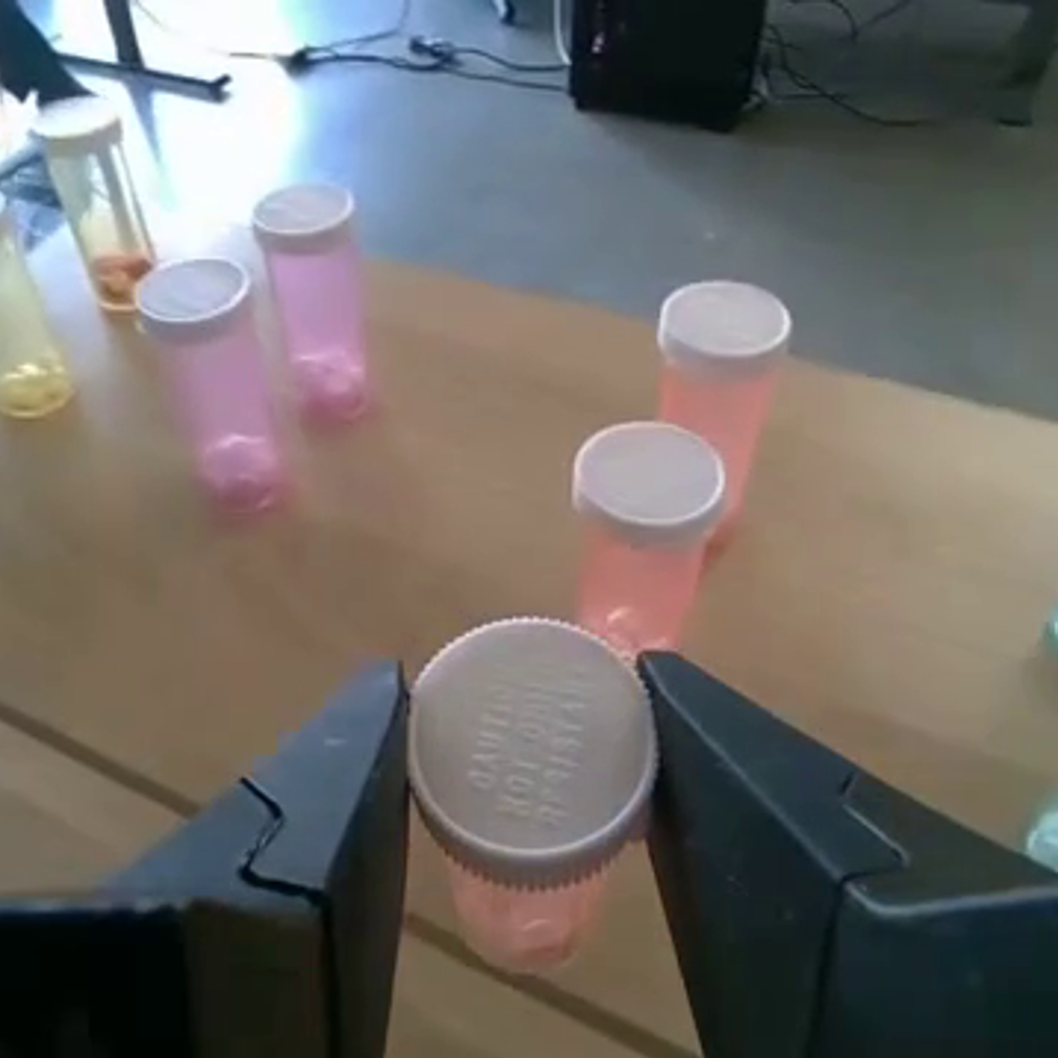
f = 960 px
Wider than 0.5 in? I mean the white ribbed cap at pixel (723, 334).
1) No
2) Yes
2
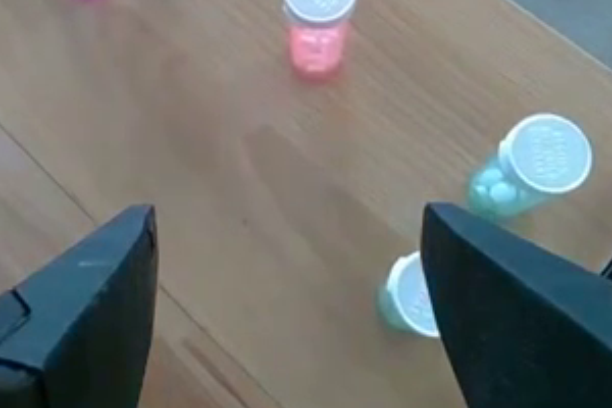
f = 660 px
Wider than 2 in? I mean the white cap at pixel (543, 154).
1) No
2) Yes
1
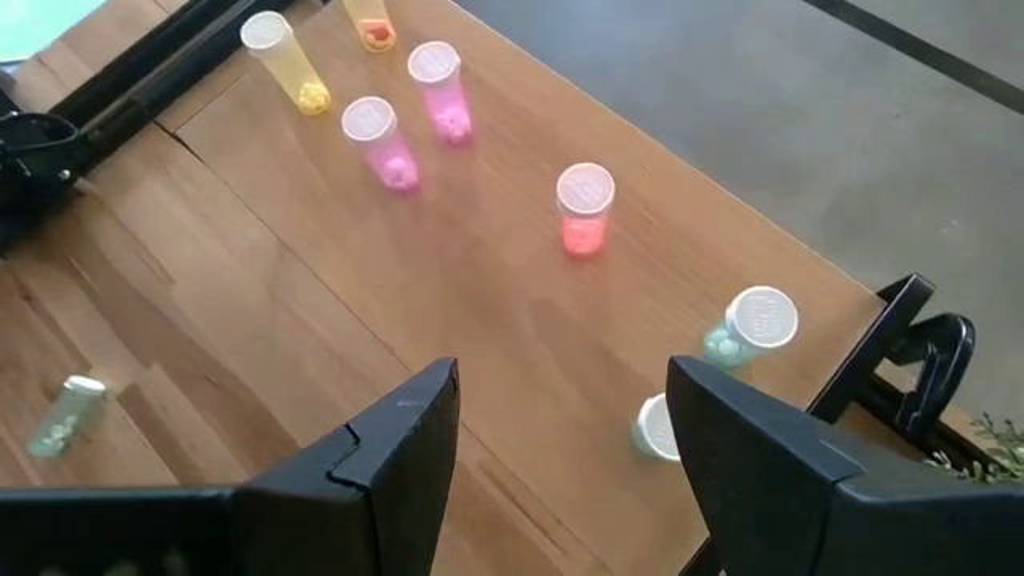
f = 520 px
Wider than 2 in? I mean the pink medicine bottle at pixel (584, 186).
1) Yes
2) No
2
